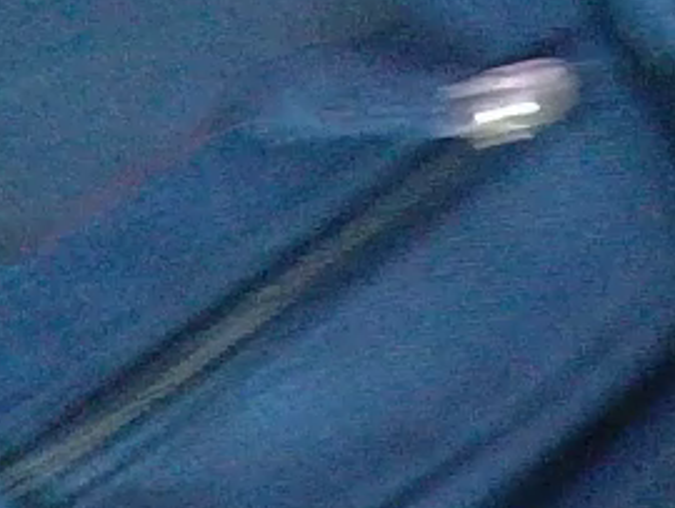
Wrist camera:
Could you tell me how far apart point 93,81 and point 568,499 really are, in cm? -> 9.9 centimeters
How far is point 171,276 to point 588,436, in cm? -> 7.2 centimeters
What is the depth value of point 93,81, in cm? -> 15.1 centimeters
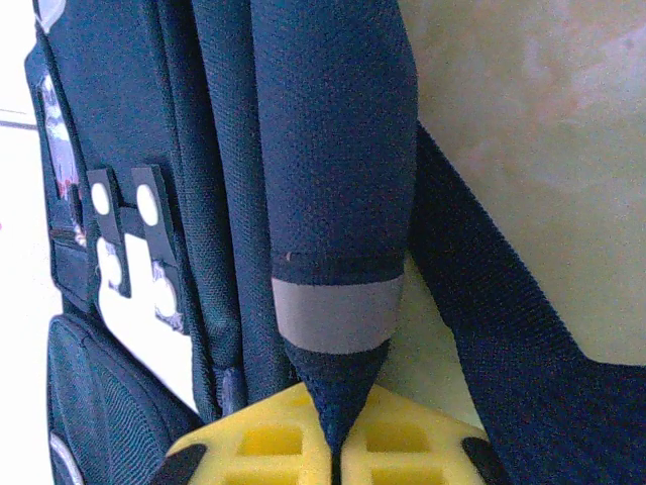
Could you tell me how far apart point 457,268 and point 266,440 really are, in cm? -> 5.4 centimeters
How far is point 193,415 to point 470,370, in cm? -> 10.5 centimeters
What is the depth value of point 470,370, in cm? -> 8.9 centimeters
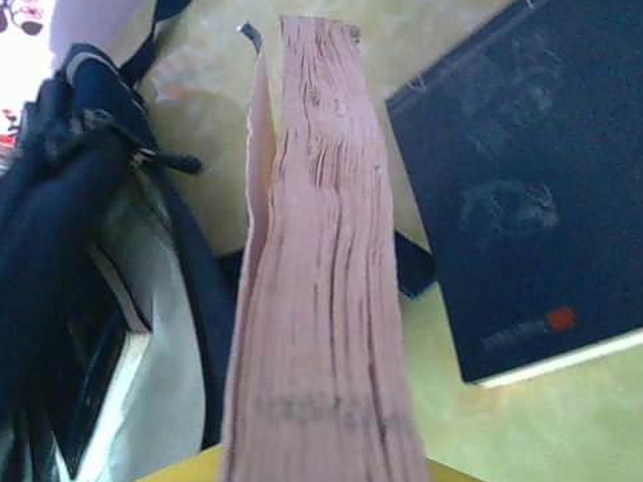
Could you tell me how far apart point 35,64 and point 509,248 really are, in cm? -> 56.1 centimeters
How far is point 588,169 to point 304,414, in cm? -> 14.5 centimeters
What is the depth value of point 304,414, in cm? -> 6.3 centimeters
